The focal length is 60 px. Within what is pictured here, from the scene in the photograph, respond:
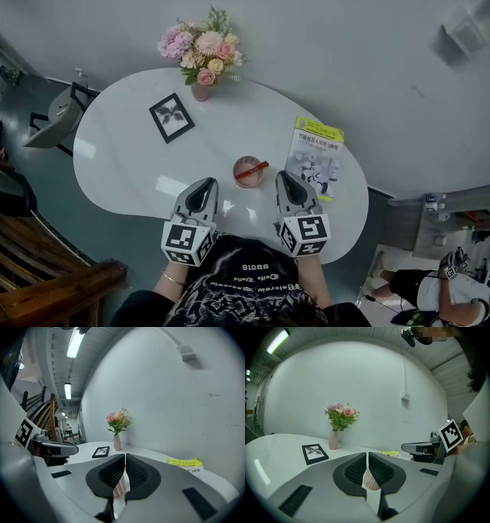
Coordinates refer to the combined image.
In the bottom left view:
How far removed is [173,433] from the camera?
286 mm

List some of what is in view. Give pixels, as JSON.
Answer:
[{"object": "holder", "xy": [120, 488]}]

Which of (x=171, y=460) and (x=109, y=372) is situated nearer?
(x=171, y=460)

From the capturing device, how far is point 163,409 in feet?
1.028

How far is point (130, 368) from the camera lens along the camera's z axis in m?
0.422

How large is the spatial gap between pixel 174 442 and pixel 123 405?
49.1 cm

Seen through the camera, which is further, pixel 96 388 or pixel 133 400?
pixel 96 388

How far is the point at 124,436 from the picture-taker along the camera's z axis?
1.960 feet

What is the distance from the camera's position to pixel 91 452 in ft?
1.604

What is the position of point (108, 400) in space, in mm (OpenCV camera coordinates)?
(-187, -308, 740)

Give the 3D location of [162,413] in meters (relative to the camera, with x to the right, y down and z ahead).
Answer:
(0.239, -0.072, 0.318)

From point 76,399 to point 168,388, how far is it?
358.6 centimetres

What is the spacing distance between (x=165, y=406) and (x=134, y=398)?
0.242m

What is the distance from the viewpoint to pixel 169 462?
22.9 centimetres

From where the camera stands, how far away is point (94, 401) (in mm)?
1141

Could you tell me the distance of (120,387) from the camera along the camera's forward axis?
0.543 m

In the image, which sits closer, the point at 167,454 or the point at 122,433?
the point at 167,454

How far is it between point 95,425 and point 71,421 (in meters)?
3.918
